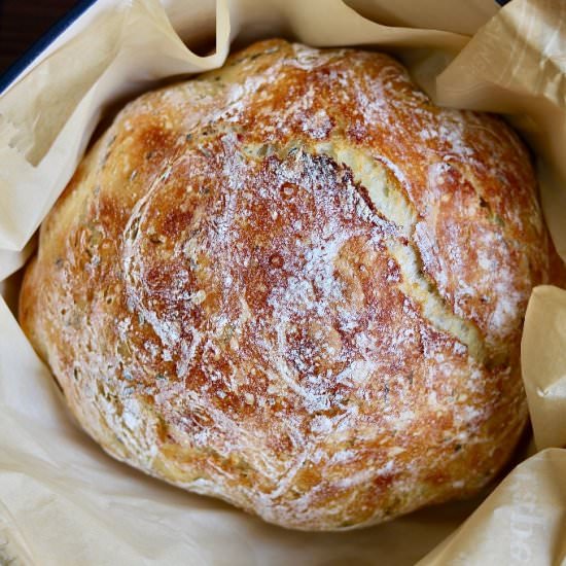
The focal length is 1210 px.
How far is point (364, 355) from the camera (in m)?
0.494
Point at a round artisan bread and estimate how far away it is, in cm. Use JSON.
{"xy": [295, 287], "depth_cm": 49.5}
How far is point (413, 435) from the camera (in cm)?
51.0
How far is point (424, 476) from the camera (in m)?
0.526
